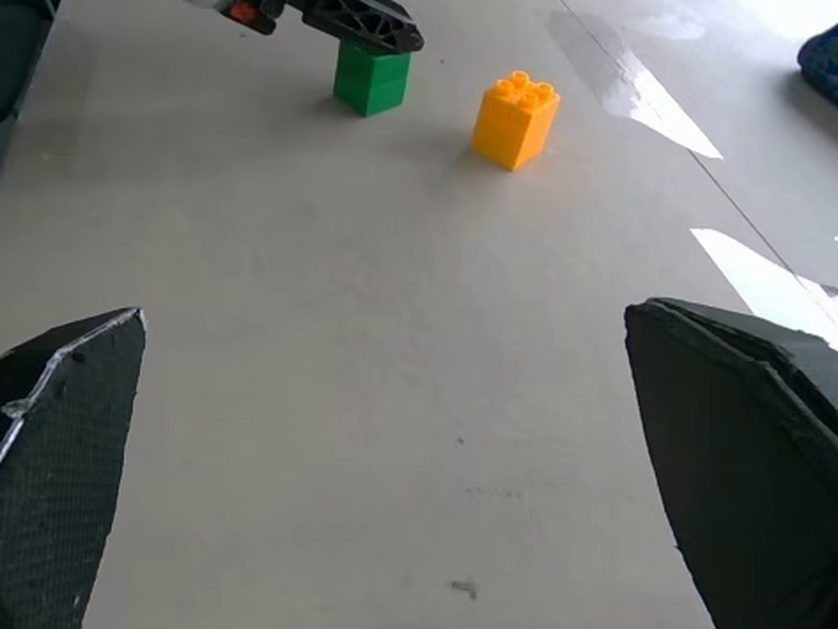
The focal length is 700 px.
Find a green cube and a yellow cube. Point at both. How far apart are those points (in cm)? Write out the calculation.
Green cube: pixel (367, 80), depth: about 38.6 cm
Yellow cube: pixel (518, 108), depth: about 35.5 cm
Gap across the image: about 7.8 cm
Depth gap = 38.6 - 35.5 = 3.1 cm
Straight-line distance = sqrt(gap across the image^2 + depth gap^2) = sqrt(7.8^2 + 3.1^2) = 8.4 cm
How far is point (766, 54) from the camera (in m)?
0.525
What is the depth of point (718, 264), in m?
0.339
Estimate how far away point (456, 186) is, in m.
0.361
